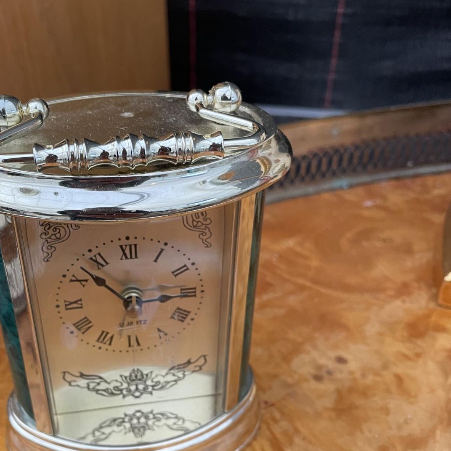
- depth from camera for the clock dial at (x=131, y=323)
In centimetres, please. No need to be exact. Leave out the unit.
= 32
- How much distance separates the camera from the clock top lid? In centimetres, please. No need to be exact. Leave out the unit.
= 28
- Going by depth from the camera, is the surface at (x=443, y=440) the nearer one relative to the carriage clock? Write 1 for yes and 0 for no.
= 0
